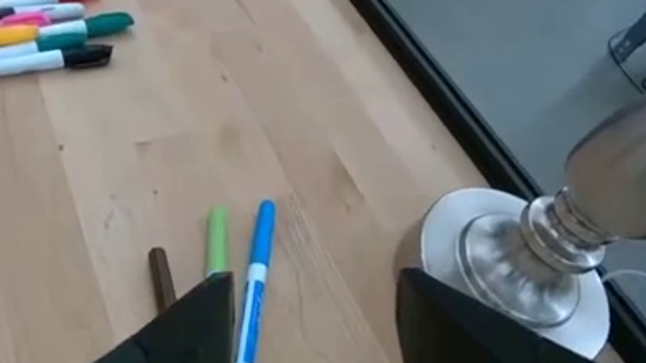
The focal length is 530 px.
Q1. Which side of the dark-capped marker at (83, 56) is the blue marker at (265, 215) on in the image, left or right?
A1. right

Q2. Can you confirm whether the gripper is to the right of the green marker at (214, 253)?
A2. Yes.

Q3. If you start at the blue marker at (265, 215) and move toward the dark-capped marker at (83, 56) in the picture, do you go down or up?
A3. up

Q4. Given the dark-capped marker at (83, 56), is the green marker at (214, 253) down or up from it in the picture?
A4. down

